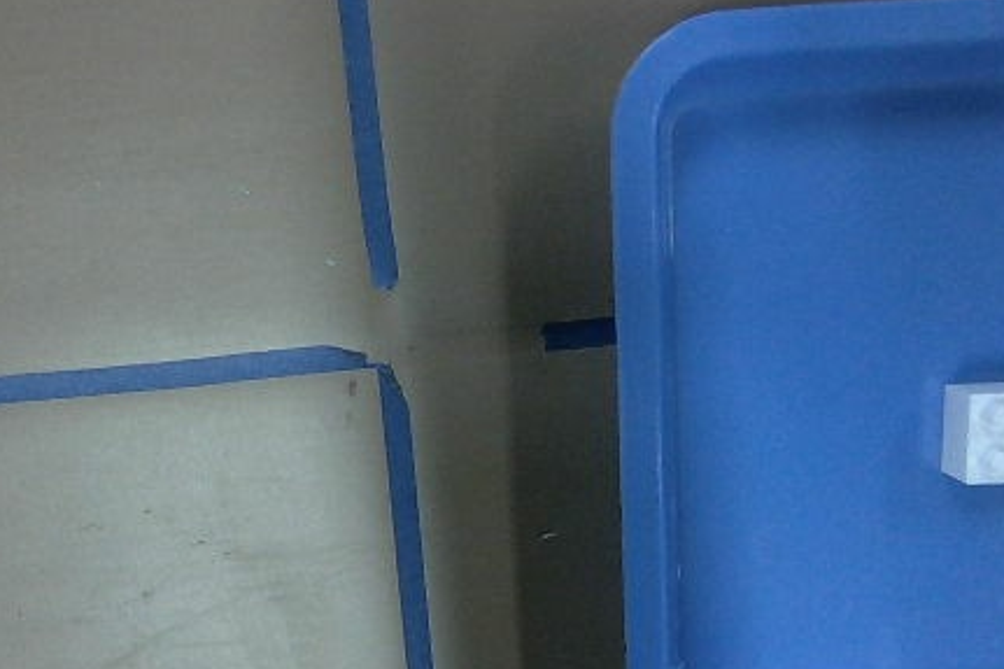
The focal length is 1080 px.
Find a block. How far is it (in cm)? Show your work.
Position in the image: (1000, 425)
Edge pixels: (1002, 383), (1002, 483)
Span in pixels = 483 - 383 = 100 px
True span ~ 3.5 cm
Distance from the camera = focal length * true span / span in pixels = 1080 * 3.5 / 100 = 37.8 cm
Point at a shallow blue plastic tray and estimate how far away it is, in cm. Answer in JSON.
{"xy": [881, 196], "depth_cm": 37.8}
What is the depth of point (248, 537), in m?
0.41
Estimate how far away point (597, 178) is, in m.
0.38
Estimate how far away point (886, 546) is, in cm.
39.9
